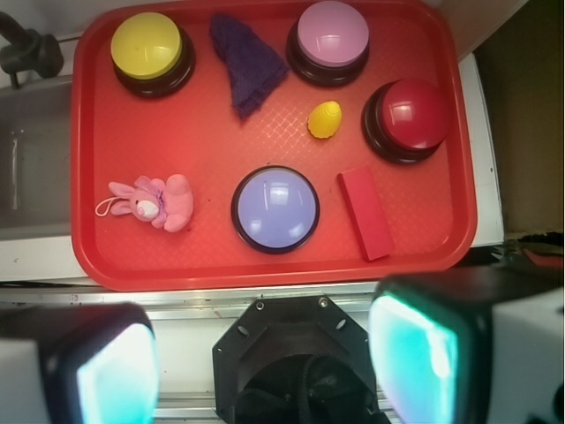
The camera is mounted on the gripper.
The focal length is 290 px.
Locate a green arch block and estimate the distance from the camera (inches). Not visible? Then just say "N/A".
N/A
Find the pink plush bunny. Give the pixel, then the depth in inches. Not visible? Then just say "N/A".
[154, 201], 10.6 inches
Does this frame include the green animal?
No.
